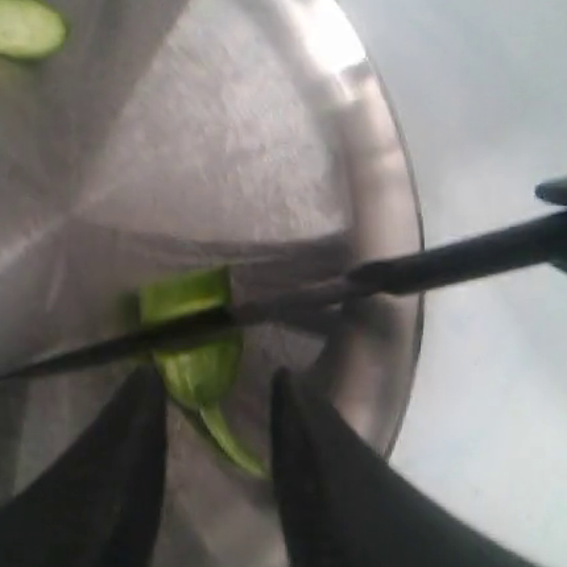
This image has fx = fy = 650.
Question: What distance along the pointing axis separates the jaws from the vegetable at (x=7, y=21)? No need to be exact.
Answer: Estimated 8 centimeters.

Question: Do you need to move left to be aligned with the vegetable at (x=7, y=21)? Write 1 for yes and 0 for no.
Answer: 1

